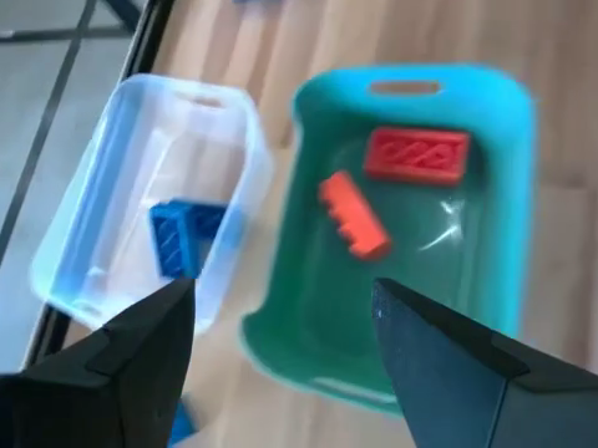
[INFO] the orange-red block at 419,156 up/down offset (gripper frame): Up by 4 millimeters
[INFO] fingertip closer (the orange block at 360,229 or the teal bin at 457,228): The orange block
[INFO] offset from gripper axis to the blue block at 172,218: Left by 75 millimeters, down by 45 millimeters
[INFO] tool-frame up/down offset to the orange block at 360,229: Down by 42 millimeters
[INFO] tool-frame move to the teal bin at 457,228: Right by 134 millimeters, down by 43 millimeters, forward by 172 millimeters
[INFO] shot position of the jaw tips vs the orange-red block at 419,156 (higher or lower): Lower
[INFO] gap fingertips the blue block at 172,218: 220 millimeters
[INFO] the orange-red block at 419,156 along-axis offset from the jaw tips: 197 millimeters
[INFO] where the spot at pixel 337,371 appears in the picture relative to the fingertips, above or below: Below
